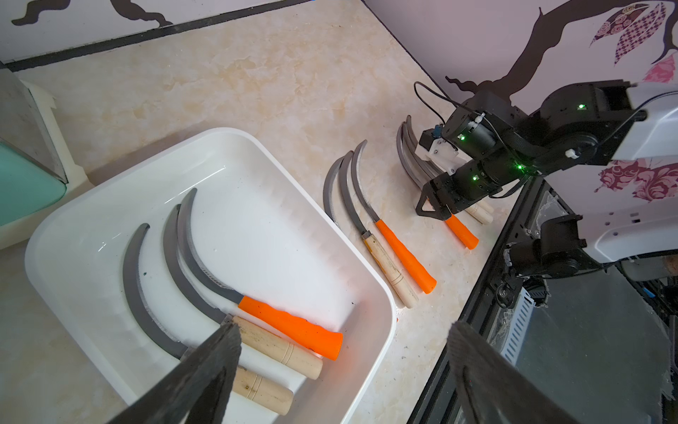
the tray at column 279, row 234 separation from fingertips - 28 cm
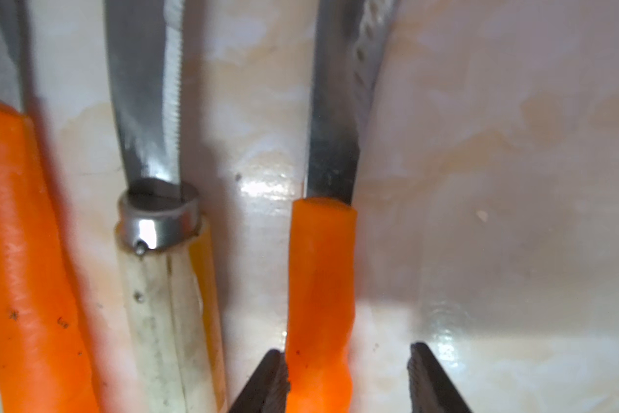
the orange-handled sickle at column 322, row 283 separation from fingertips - 3 cm
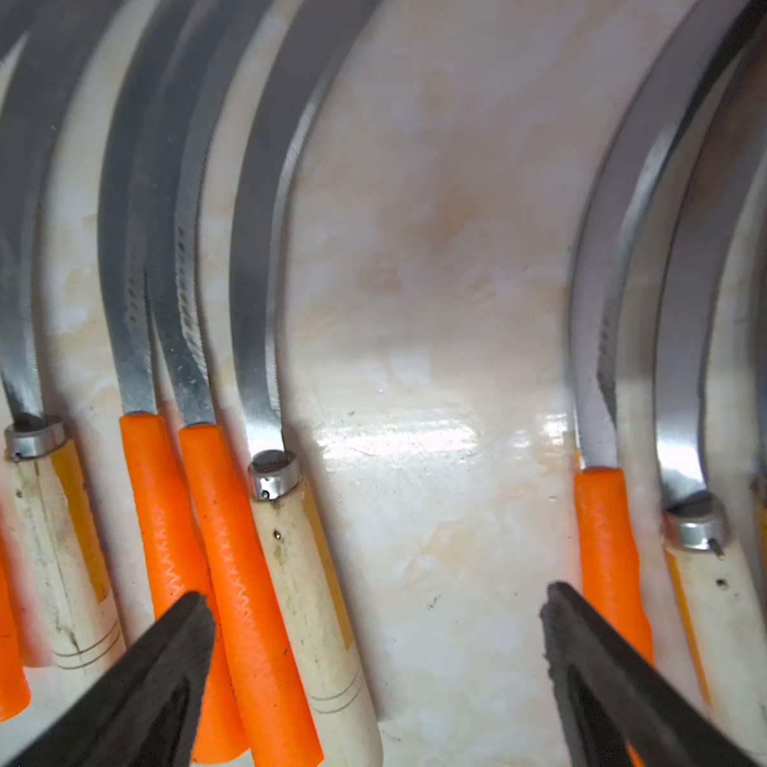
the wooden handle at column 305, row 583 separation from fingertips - 6 cm
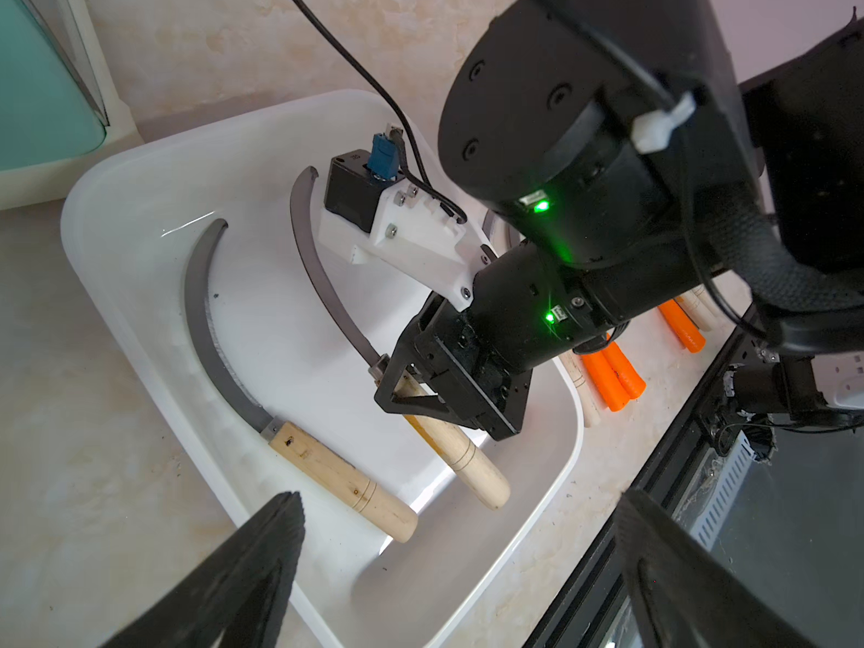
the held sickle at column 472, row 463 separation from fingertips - 17 cm
